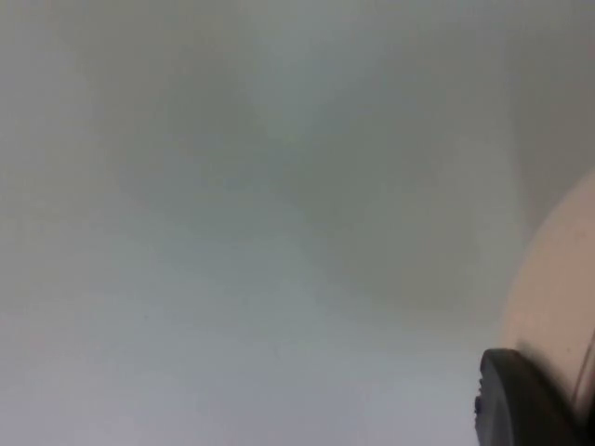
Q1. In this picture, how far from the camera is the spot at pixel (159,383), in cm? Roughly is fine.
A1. Approx. 24 centimetres

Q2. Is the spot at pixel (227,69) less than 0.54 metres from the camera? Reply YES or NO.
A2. YES

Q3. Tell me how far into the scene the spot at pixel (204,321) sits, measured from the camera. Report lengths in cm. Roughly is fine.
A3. Approx. 23 centimetres

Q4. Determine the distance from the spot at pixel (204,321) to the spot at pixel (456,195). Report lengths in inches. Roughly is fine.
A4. Approx. 4 inches

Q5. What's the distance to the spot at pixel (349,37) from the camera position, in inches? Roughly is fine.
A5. Approx. 9 inches

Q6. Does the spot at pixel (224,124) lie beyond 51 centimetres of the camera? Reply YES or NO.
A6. NO

